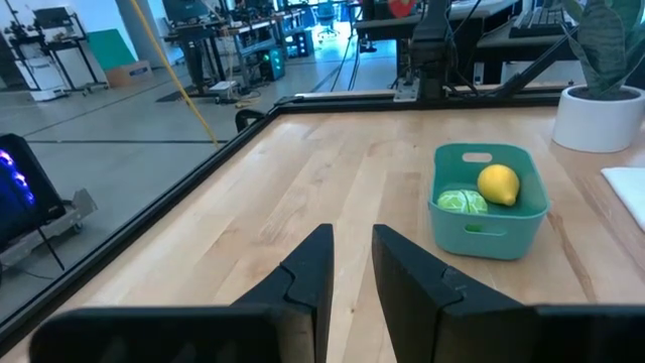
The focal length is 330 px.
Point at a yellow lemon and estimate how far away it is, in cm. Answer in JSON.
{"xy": [498, 182], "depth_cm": 36.9}
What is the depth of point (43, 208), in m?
1.921
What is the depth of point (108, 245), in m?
0.393
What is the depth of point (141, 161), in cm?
286.3
